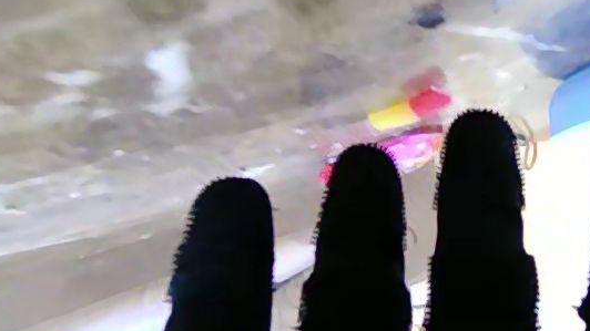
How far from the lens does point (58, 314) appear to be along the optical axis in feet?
1.894

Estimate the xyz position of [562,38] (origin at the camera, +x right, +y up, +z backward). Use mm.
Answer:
(78, 38, -167)

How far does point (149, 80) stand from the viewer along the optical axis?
0.115m

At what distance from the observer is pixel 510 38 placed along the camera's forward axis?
0.152m

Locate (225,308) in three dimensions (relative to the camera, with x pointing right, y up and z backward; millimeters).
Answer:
(-11, -25, -112)

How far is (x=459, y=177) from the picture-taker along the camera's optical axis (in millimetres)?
115

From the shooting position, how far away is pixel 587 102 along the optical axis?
22.6 centimetres

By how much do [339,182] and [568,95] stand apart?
0.517ft

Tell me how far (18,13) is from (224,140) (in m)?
0.095

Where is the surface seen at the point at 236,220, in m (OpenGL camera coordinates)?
(-0.010, -0.011, -0.123)

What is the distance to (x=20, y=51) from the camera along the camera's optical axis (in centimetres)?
9.1

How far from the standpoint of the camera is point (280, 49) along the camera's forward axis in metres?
0.116

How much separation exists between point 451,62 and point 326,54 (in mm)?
49

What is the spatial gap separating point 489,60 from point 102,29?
0.114 metres

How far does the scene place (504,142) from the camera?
117 millimetres

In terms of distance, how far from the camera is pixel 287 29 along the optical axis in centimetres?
10.7
